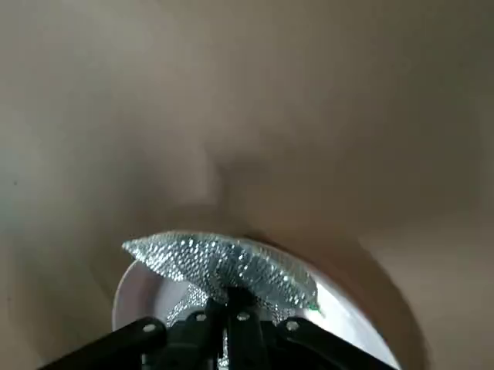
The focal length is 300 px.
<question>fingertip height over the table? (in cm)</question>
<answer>Approx. 1.6 cm.</answer>
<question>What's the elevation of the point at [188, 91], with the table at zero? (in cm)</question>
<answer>Approx. 0.0 cm.</answer>
